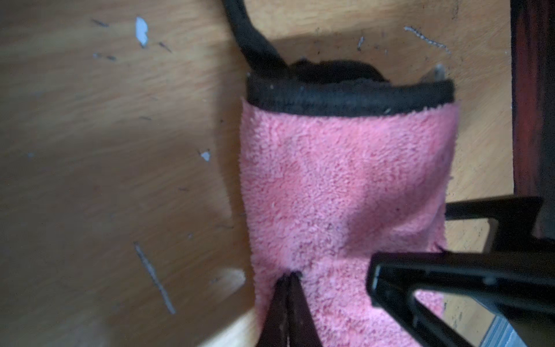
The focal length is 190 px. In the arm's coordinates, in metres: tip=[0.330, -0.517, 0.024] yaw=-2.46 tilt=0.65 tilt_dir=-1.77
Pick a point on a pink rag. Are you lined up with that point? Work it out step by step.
Pink rag: pixel (344, 181)
Spot straight below the gripper: (277, 278)
Offset right in the picture ≈ 0.018 m
Offset up in the picture ≈ 0.049 m
Picture right, in the arm's axes = (cos(yaw), sin(yaw)) = (cos(-2.46), sin(-2.46)) = (-0.777, -0.630)
Picture up, in the arm's axes = (-sin(yaw), cos(yaw)) = (0.630, -0.777)
Move = offset right × picture right + offset up × picture up = 0.018 × (-0.777, -0.630) + 0.049 × (0.630, -0.777) = (0.017, -0.049) m
New position = tip + move = (0.330, -0.517) + (0.017, -0.049) = (0.347, -0.566) m
Length of the move = √(0.017² + (-0.049)²) = 0.052 m
Lined up (within 0.02 m)? 0.052 ≥ 0.02, so no
